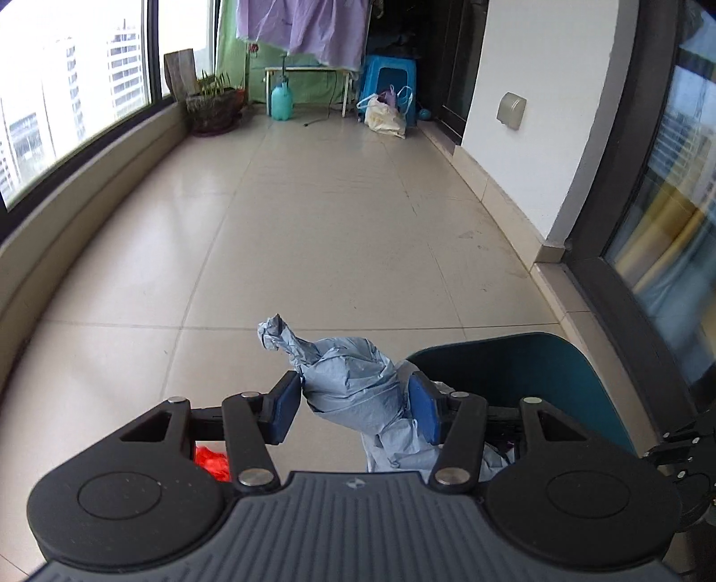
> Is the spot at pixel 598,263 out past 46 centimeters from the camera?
Yes
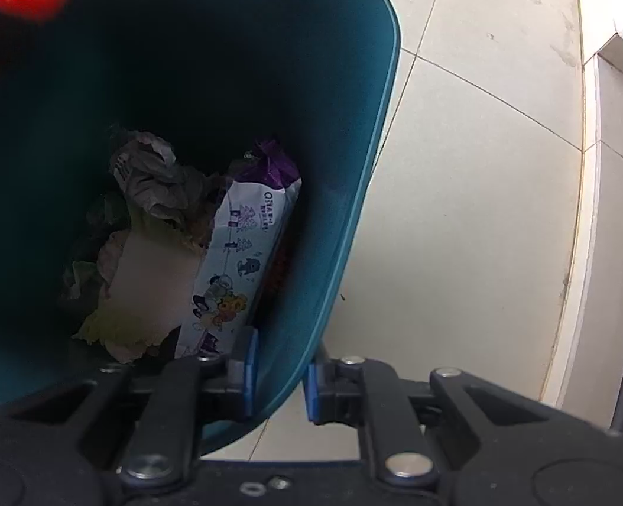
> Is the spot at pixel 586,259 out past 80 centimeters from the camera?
No
